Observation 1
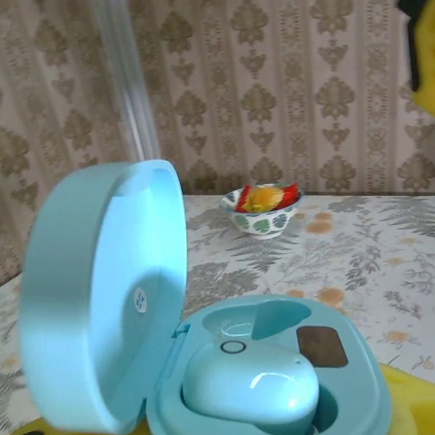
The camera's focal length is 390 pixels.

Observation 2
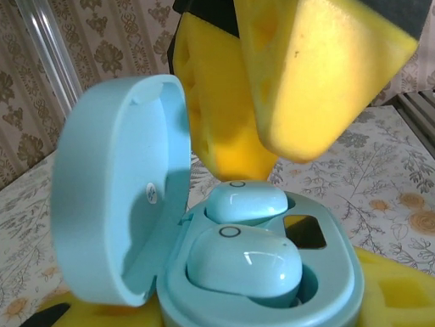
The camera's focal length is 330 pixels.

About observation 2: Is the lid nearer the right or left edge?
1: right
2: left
2
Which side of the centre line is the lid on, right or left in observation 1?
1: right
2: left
2
